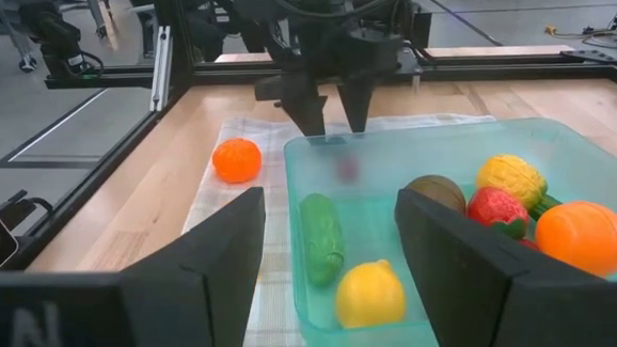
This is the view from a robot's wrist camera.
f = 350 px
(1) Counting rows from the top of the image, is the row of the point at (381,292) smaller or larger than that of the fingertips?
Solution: Larger
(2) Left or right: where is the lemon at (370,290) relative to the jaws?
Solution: Right
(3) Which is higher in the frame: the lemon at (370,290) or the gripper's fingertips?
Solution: The gripper's fingertips
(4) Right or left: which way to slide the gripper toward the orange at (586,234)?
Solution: Right
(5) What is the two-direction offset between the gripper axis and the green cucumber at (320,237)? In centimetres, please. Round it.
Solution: Right: 1 centimetre; down: 10 centimetres
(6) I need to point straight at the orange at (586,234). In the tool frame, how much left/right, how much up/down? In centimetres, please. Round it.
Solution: Right: 18 centimetres, then down: 8 centimetres
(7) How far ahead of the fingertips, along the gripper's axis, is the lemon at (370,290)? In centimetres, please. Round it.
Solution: About 7 centimetres
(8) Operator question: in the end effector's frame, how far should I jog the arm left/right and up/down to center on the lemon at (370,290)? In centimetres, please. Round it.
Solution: Right: 3 centimetres, then down: 10 centimetres
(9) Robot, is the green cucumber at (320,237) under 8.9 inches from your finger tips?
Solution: Yes
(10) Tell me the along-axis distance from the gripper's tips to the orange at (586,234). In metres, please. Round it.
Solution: About 0.10 metres
